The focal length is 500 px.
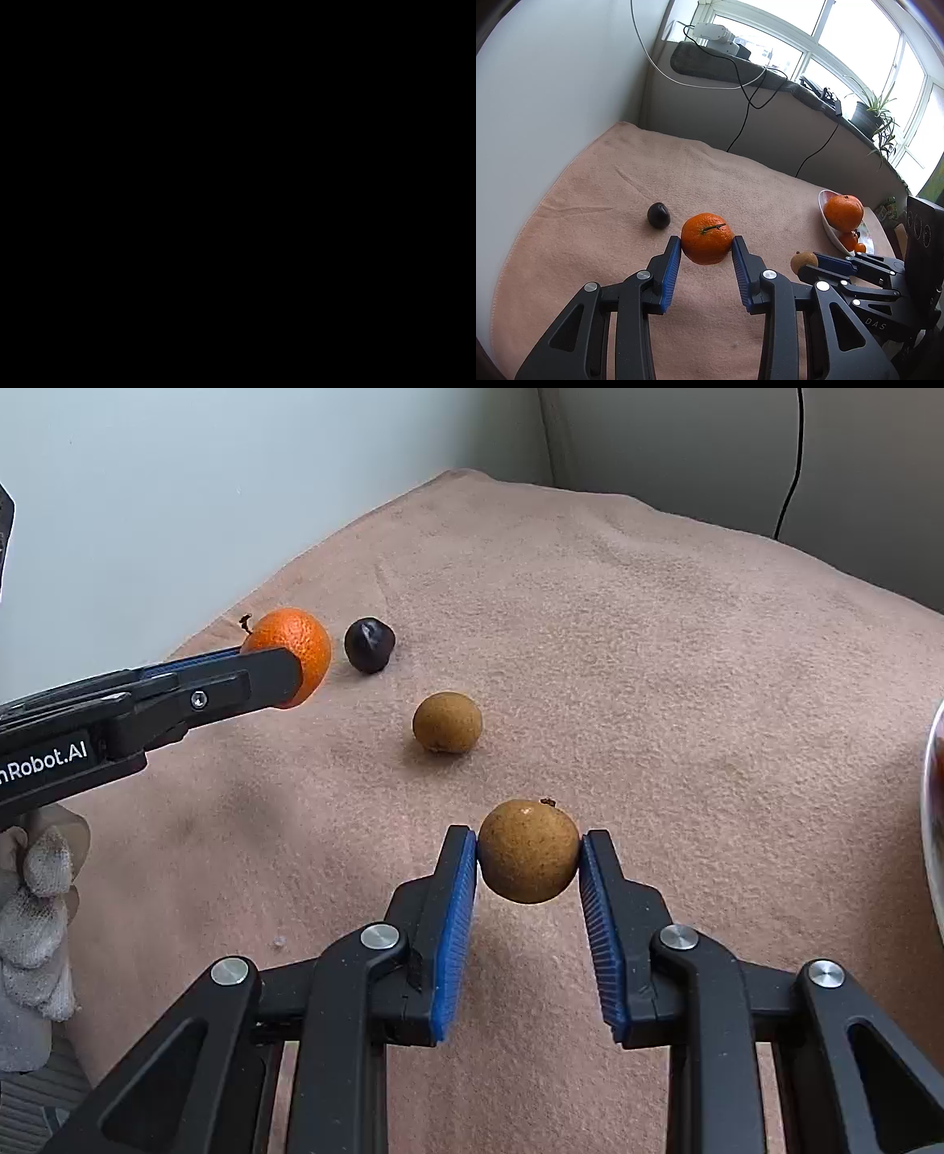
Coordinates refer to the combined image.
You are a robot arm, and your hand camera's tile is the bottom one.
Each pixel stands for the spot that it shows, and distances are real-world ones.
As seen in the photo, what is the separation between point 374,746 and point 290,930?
0.086 meters

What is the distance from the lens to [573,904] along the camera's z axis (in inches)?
6.00

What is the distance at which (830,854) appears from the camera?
0.132m

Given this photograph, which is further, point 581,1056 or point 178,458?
point 178,458

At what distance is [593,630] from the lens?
21.9cm

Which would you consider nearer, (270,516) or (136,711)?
(136,711)

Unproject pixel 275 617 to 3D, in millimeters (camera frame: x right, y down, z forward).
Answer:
(-71, -52, 161)

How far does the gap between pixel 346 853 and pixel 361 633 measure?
0.112 metres

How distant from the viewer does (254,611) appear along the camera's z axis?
307mm

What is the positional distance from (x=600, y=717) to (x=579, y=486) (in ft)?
1.269

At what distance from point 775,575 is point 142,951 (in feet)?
1.172

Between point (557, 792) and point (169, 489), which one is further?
point (169, 489)

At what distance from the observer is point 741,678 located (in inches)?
7.16

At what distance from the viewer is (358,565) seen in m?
0.313

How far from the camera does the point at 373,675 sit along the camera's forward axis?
0.799ft

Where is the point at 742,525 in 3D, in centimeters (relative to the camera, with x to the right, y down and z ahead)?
(23.3, -21.0, 34.6)

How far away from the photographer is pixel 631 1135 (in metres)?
0.103
